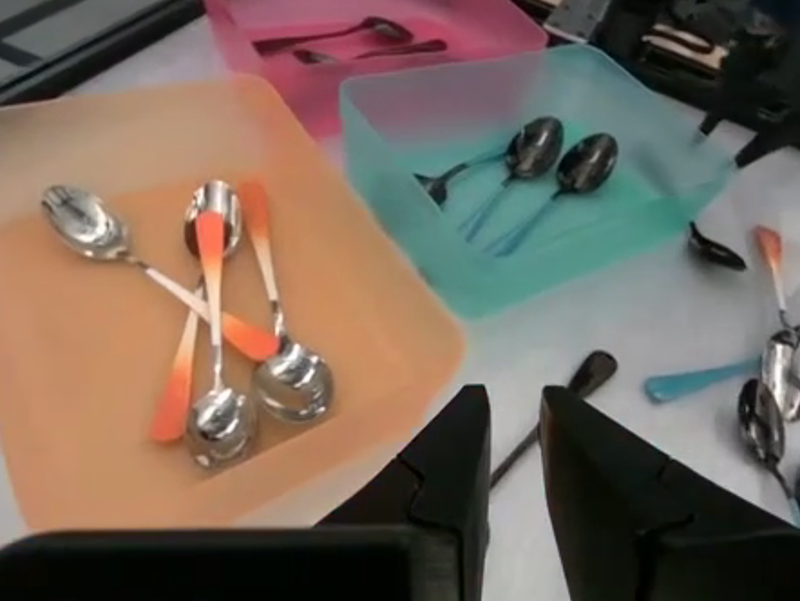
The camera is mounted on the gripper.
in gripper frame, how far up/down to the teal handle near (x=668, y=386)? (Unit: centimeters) 11.8 cm down
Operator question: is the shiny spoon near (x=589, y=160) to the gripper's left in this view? nope
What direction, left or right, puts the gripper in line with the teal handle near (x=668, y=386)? right
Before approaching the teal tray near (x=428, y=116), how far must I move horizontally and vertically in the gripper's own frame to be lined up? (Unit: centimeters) 3.7 cm to the left / 4.1 cm up
